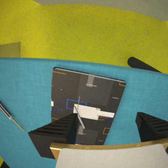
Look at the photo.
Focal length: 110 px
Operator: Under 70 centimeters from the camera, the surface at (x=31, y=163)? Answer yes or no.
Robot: yes
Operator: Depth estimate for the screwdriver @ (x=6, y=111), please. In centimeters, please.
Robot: 27.0 centimeters
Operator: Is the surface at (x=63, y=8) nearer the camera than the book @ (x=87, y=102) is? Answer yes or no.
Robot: no
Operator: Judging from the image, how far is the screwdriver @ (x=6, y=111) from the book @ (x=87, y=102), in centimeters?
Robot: 24.4 centimeters
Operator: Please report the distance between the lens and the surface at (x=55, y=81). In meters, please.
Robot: 0.213 meters
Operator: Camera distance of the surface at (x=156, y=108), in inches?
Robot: 9.0 inches
